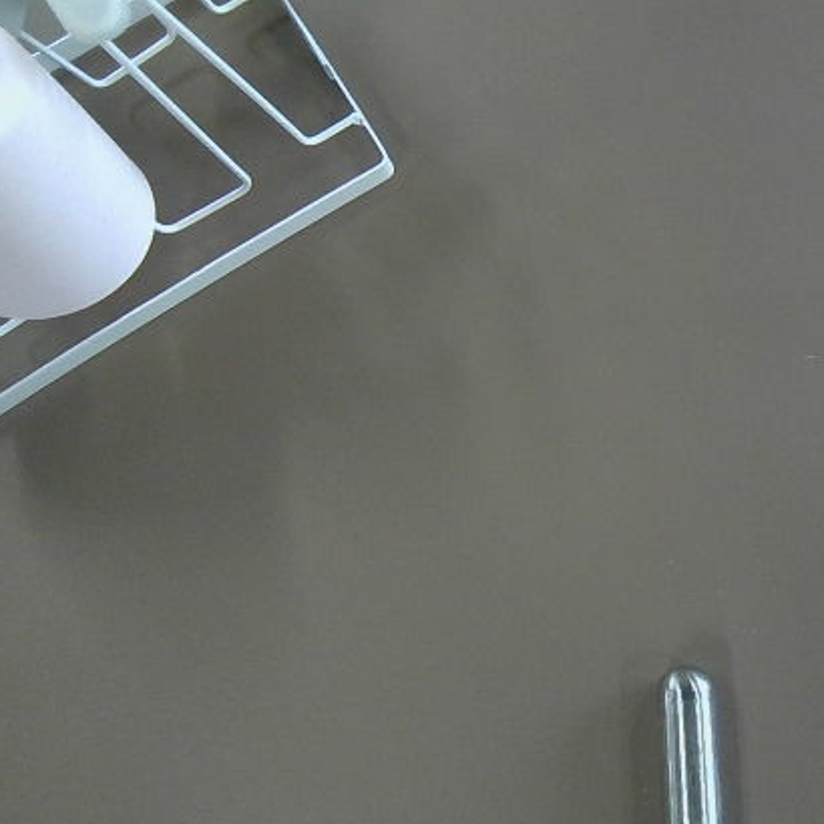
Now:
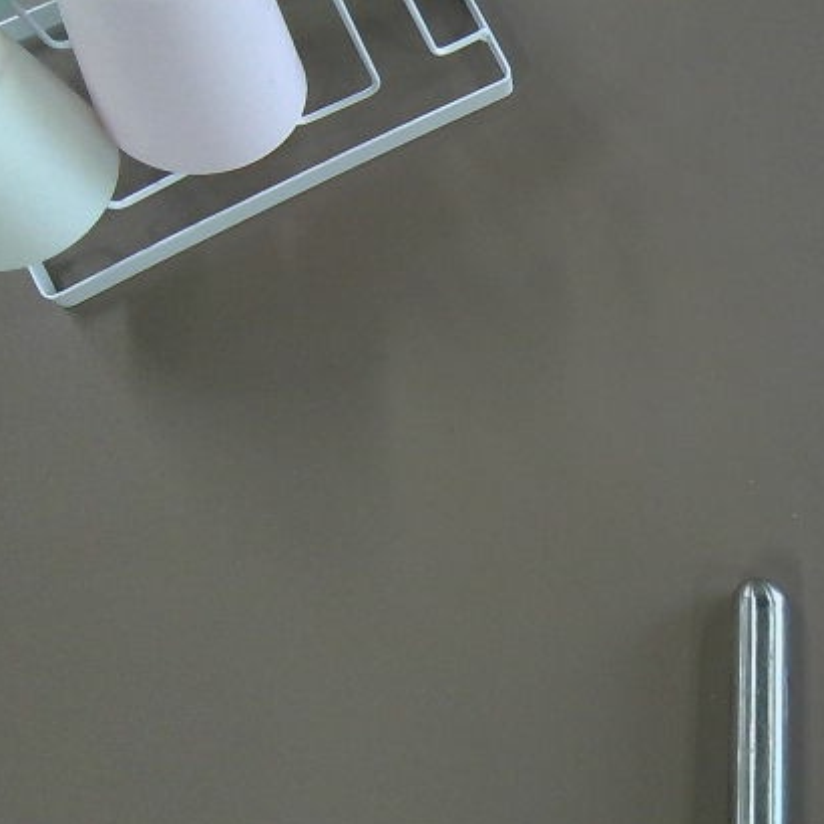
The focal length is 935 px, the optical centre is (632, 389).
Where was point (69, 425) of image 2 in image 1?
out of view
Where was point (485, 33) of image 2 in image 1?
[357, 117]
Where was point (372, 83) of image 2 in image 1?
[242, 183]
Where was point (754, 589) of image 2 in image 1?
[679, 680]
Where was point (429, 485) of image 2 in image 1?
[337, 596]
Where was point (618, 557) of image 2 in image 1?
[537, 654]
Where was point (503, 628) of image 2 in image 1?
[424, 738]
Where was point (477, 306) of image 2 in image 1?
[373, 403]
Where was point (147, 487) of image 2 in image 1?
[49, 623]
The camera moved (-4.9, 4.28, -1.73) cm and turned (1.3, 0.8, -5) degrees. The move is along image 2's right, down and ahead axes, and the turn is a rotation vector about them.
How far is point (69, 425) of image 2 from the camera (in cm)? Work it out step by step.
Match in image 1: out of view, so can't triangulate
Depth ≈ 40.5 cm
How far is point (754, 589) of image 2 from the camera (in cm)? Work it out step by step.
Match in image 1: (679, 680)
Lens distortion: small
Corrected for the turn = (679, 680) rotated by (-1.3, -0.8, 5) degrees = (640, 706)
Shift in y = 706 − 589 = 117 px
Pixels from centre = 706 − 389 = 317 px
Depth = (focal length × move down − pixels from centre × move ahead) ÷ shift = (935 × 4.28 − 317 × (-1.73)) ÷ 117 = (4001.8 − (-548.41)) ÷ 117 = 4550.21 ÷ 117 = 38.9 cm
